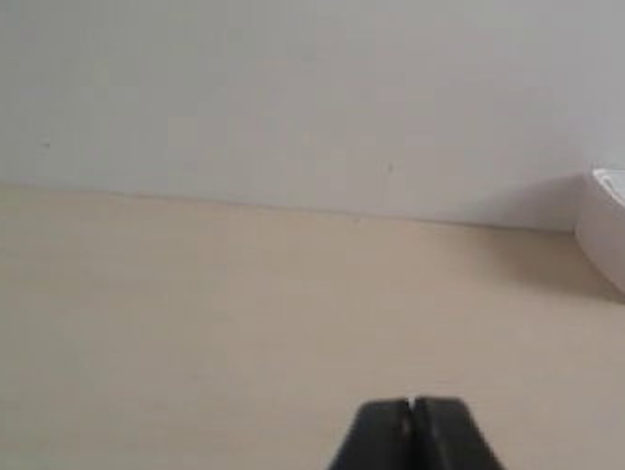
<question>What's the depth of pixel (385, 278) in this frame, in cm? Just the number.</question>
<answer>63.8</answer>
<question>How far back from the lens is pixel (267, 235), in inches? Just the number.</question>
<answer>26.5</answer>
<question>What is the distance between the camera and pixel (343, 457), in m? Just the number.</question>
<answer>0.099</answer>
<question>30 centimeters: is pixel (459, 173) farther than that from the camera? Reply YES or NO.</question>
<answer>YES</answer>
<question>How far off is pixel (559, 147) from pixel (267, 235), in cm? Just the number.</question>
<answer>25.3</answer>
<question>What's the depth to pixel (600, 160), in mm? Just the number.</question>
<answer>743</answer>
